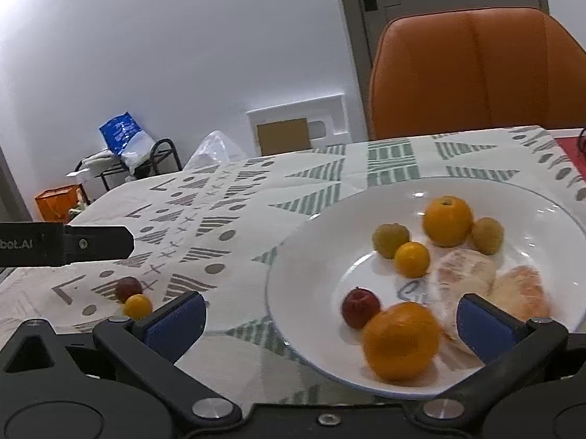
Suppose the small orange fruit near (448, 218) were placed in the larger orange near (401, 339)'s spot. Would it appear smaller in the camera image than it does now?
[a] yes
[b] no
[b] no
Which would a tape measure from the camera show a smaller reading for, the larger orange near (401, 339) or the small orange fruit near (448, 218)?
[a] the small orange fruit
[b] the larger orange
[b] the larger orange
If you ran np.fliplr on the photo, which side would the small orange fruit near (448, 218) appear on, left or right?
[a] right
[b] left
[b] left
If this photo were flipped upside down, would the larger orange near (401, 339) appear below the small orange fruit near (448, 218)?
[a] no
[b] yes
[a] no
